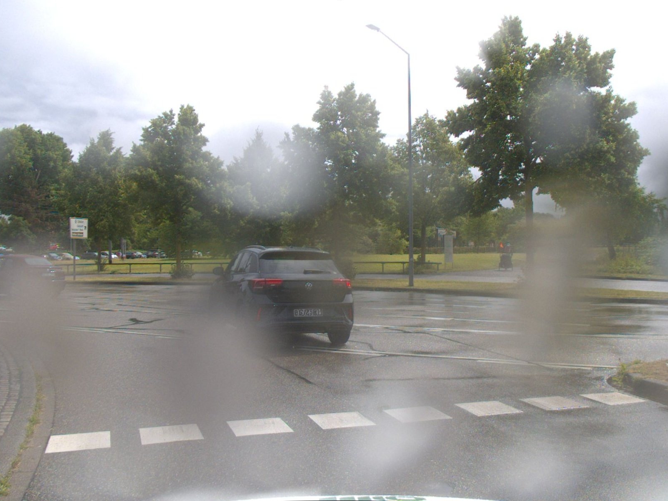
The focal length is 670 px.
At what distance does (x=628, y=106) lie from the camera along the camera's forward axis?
85.8 feet

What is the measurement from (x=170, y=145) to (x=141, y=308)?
21.1m

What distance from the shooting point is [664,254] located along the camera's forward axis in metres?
36.9

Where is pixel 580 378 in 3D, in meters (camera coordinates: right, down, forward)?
(2.91, 1.44, 7.98)

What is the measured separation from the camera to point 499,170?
2750cm

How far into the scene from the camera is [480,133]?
27710 millimetres

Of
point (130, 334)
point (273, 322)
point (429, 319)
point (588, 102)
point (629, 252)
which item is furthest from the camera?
point (629, 252)

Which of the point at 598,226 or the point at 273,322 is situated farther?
the point at 598,226

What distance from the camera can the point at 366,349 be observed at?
10.2 meters

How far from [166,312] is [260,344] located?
8.05 metres

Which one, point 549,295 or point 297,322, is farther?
point 549,295

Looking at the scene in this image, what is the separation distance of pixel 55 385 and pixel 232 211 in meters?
31.2

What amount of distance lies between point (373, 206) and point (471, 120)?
6.56 m

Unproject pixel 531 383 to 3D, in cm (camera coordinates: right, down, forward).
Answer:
(227, 146, 774)

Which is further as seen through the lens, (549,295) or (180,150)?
(180,150)

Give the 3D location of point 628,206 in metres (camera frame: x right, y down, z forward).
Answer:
(22.61, -3.19, 51.70)

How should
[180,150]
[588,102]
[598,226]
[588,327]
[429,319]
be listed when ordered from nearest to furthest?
[588,327] → [429,319] → [588,102] → [180,150] → [598,226]

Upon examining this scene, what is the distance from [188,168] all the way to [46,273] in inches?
601

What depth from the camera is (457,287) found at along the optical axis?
27.9 meters

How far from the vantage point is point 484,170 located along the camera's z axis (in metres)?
28.2

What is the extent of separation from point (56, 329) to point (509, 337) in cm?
853

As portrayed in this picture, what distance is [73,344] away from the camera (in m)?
10.9

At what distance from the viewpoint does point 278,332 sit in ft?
31.8
